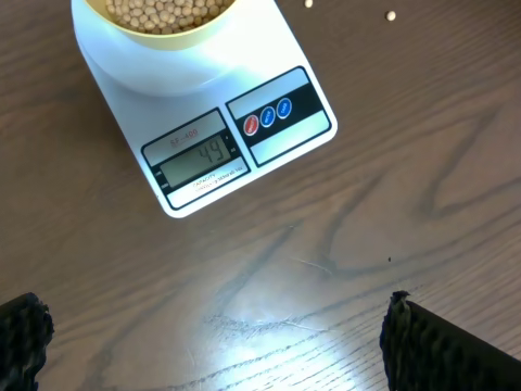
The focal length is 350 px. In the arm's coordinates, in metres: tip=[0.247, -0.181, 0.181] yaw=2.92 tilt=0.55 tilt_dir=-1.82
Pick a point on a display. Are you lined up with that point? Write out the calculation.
Display: pixel (208, 153)
Where the gripper would land: (215, 259)
Gap right in the image ≈ -0.006 m
Gap up in the image ≈ 0.082 m
Image right, in the arm's axes = (cos(yaw), sin(yaw)) = (cos(2.92), sin(2.92)) = (-0.976, 0.220)
Image up, in the arm's axes = (-sin(yaw), cos(yaw)) = (-0.220, -0.976)
Move = gap right × image right + gap up × image up = -0.006 × (-0.976, 0.220) + 0.082 × (-0.220, -0.976) = (-0.012, -0.081) m
New position = tip + move = (0.247, -0.181) + (-0.012, -0.081) = (0.235, -0.262) m
Distance to move = √((-0.012)² + (-0.081)²) = 0.082 m
Lined up (within 0.02 m)? 0.082 ≥ 0.02, so no
